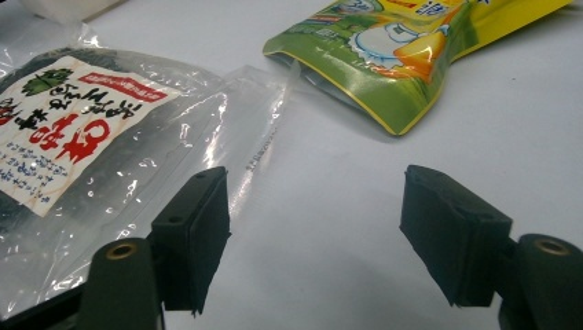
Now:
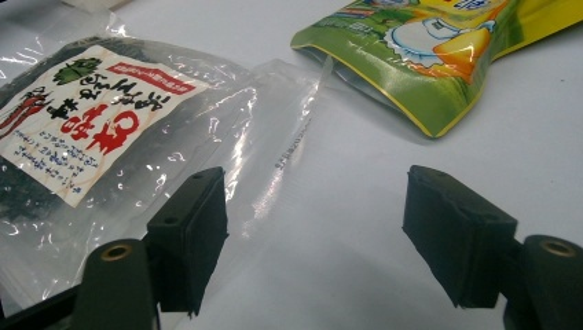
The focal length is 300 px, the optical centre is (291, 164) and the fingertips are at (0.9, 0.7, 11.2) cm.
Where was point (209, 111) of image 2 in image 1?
[180, 117]
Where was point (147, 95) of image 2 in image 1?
[119, 103]
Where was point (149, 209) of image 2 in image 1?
[121, 215]
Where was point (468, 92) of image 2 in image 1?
[427, 92]
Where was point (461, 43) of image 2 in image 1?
[419, 46]
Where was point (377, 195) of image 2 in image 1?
[344, 193]
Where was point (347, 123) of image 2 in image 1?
[315, 124]
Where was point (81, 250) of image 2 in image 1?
[49, 260]
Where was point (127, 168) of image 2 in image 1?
[97, 175]
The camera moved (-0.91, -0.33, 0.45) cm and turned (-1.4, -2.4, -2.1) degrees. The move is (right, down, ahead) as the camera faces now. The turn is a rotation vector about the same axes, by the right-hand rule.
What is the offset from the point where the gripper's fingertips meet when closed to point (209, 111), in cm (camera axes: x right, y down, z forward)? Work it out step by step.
Match in image 1: (180, 117)
Lens distortion: small
Corrected for the turn = (180, 117) rotated by (1.4, 2.4, 2.1) degrees = (196, 106)
Shift in x = 196 - 209 = -13 px
Pixels from centre = 196 - 291 = -95 px
Depth = (focal length · move right - pixels from centre · move ahead) / shift = (300 · (-0.91) - (-95) · 0.45) / (-13) = (-273 - (-42.75)) / (-13) = -230.25 / (-13) = 17.7 cm
Right of the camera = (x - centre x) · depth / focal length = (209 - 291) · 17.7 / 300 = -4.8 cm
Down from the camera = (y - centre y) · depth / focal length = (111 - 164) · 17.7 / 300 = -3.1 cm
Offset = (right, down, depth) - fingertips = (-4.8, -3.1, 17.7) - (0.9, 0.7, 11.2) = (-5.7, -3.8, 6.5) cm
Is that point where the fingertips would close? no
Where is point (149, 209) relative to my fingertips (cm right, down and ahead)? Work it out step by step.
Match in image 1: (121, 215)
Lens distortion: small
Corrected for the turn = (121, 215) rotated by (1.4, 2.4, 2.1) degrees = (136, 201)
Shift in x = 136 - 149 = -13 px
Pixels from centre = 136 - 291 = -155 px
Depth = (focal length · move right - pixels from centre · move ahead) / shift = (300 · (-0.91) - (-155) · 0.45) / (-13) = (-273 - (-69.75)) / (-13) = -203.25 / (-13) = 15.6 cm
Right of the camera = (x - centre x) · depth / focal length = (149 - 291) · 15.6 / 300 = -7.4 cm
Down from the camera = (y - centre y) · depth / focal length = (209 - 164) · 15.6 / 300 = 2.3 cm
Offset = (right, down, depth) - fingertips = (-7.4, 2.3, 15.6) - (0.9, 0.7, 11.2) = (-8.3, 1.6, 4.4) cm
Is that point where the fingertips would close? no
